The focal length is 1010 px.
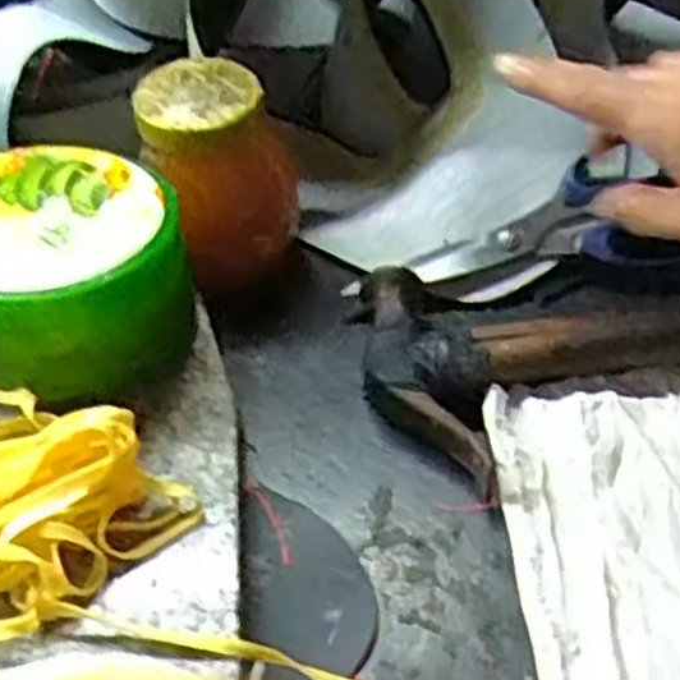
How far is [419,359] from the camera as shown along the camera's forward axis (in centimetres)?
41.9

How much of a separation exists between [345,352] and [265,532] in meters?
0.11

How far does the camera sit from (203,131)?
0.44 metres

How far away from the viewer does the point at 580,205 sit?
47.6cm

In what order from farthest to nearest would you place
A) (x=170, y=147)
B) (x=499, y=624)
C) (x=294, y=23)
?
(x=294, y=23), (x=170, y=147), (x=499, y=624)

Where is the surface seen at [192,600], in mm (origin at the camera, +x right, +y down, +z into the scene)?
(-51, 91, 350)

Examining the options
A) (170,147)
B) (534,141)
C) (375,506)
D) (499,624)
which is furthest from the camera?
(534,141)

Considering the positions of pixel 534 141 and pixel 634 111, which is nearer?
pixel 634 111

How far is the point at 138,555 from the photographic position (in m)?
0.36

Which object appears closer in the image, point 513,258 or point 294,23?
point 513,258

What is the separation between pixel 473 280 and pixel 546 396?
0.254 feet

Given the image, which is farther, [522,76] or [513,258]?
[513,258]

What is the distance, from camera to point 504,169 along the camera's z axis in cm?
49.3

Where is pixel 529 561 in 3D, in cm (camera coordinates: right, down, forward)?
(7.1, 8.3, 36.9)

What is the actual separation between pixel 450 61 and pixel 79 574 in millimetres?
318

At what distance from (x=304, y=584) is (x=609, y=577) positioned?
0.11 m

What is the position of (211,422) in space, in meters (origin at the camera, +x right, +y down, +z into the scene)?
(-0.052, 0.034, 0.414)

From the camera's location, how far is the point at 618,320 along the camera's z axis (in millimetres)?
424

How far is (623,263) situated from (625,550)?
0.15m

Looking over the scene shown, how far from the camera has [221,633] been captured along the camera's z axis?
338mm

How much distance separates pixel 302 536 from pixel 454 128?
0.750ft

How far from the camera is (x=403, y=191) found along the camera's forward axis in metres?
0.51

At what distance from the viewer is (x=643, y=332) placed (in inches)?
16.61
